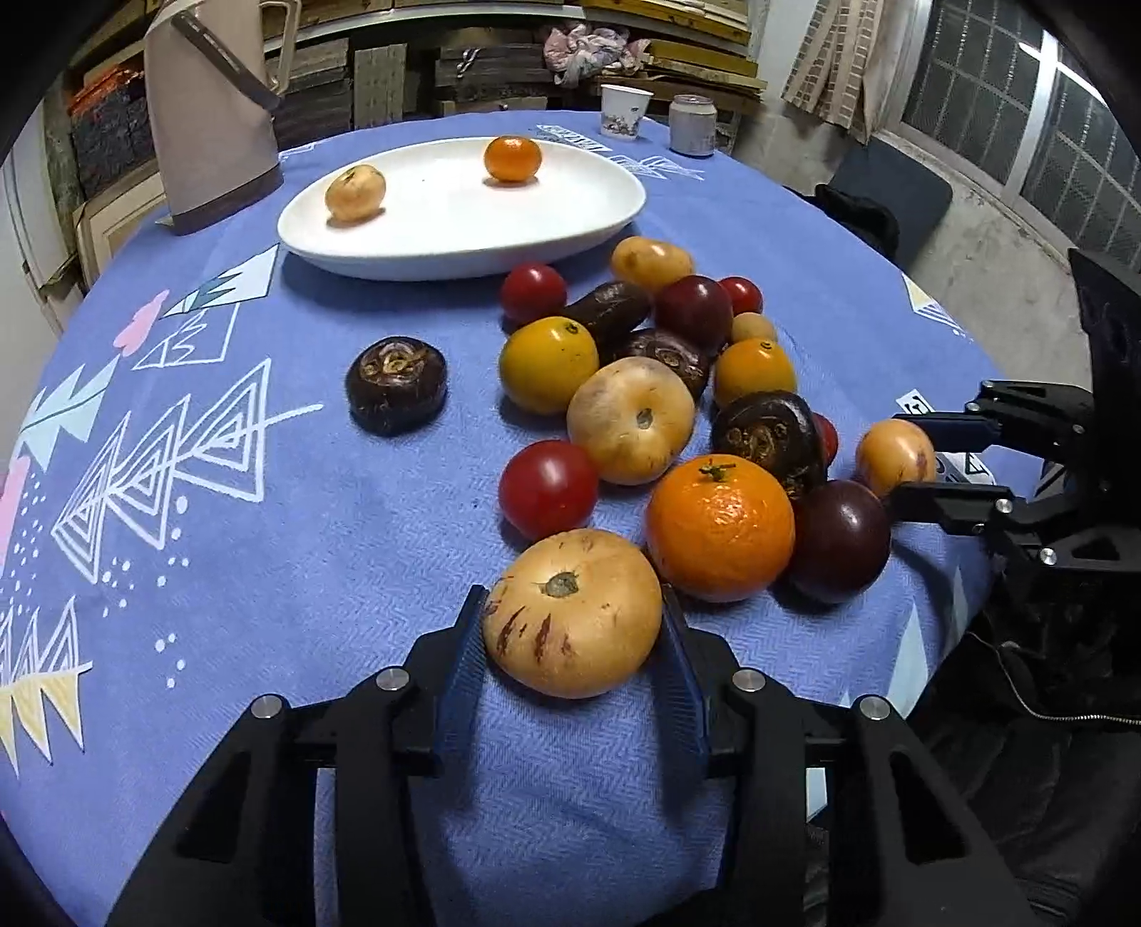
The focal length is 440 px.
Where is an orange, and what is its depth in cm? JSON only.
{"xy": [719, 516], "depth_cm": 11.3}
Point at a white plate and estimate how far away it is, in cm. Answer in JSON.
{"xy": [449, 223], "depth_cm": 25.4}
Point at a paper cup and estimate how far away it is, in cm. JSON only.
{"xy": [620, 114], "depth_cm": 44.9}
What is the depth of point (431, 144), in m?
0.30
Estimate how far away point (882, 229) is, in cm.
80.3
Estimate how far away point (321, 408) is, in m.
0.16
